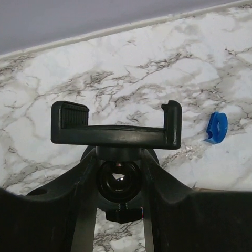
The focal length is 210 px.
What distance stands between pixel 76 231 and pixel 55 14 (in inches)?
13.06

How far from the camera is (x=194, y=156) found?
0.324m

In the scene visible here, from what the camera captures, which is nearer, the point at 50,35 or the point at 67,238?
the point at 67,238

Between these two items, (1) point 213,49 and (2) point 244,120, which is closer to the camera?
(2) point 244,120

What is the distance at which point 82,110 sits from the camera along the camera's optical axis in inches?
5.72

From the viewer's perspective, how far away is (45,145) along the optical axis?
0.325m

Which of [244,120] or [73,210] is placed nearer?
[73,210]

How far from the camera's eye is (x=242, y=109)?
1.119ft

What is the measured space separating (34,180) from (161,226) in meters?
0.305

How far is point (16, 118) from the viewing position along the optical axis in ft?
1.094

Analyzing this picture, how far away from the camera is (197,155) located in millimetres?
325

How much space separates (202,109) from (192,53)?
0.338ft

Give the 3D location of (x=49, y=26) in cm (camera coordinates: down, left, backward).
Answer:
(-16.0, 12.2, -33.1)

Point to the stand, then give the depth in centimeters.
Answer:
[118, 134], 11.1 centimeters

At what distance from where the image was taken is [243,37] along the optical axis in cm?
36.8

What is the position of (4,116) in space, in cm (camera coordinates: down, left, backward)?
(-1.5, 19.7, -33.4)

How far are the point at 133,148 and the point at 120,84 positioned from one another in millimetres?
243

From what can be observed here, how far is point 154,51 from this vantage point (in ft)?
1.181
